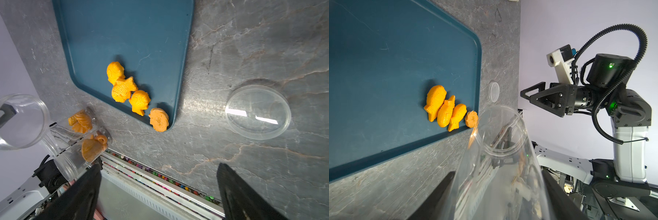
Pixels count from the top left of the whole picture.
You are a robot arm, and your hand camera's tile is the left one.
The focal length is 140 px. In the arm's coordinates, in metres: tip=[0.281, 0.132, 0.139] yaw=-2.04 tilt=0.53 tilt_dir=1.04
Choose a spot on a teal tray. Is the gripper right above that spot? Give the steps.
Teal tray: pixel (121, 19)
Spot straight below the gripper: (205, 97)
Gap right in the image ≈ -0.147 m
Gap up in the image ≈ 0.098 m
Image right, in the arm's axes = (cos(yaw), sin(yaw)) = (cos(-2.04), sin(-2.04)) = (-0.452, -0.892)
Image up, in the arm's axes = (-sin(yaw), cos(yaw)) = (0.892, -0.452)
Move = gap right * image right + gap up * image up = -0.147 * (-0.452, -0.892) + 0.098 * (0.892, -0.452) = (0.154, 0.087) m
Goal = tip + move = (0.281, 0.132) + (0.154, 0.087) = (0.435, 0.219) m
Length of the move = sqrt(0.154^2 + 0.087^2) = 0.177 m
Lined up (within 0.02 m)? 0.177 >= 0.02, so no
